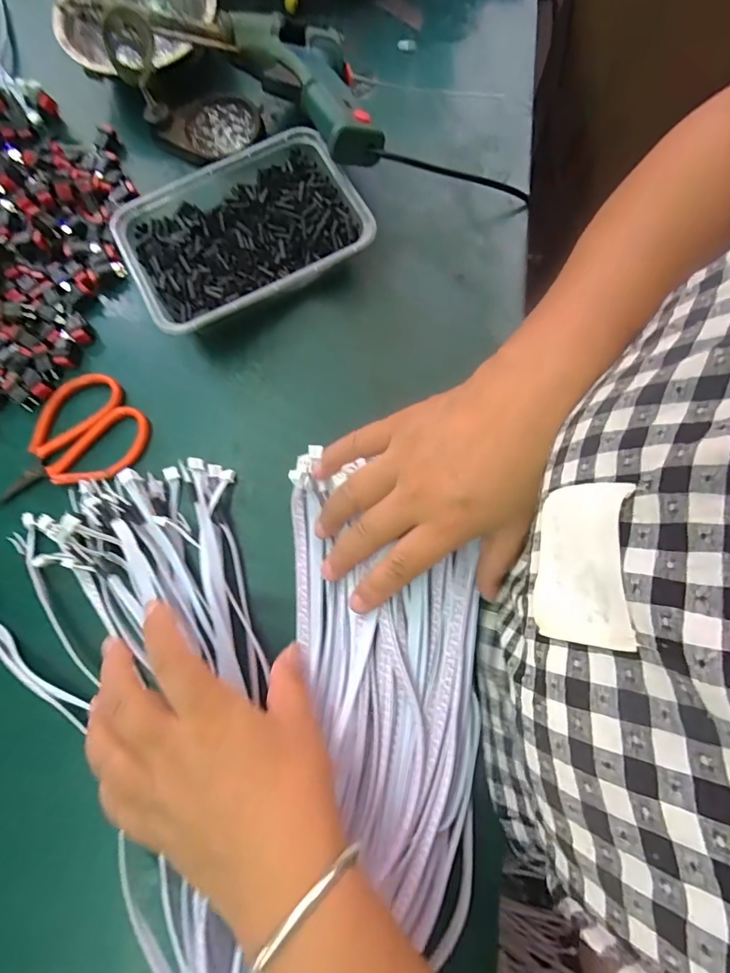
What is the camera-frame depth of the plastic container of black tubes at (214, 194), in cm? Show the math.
Opposite edges: (134, 282), (353, 183)
Physical span parallel to the image plane: about 17.5 cm
Span in the image = sqrt((353 - 134)^2 + (282 - 183)^2) = 240 px
Focal length: about 460 px
Distance from the camera = focal length * physical span / span in the image = 460 * 17.5 / 240 = 33.5 cm
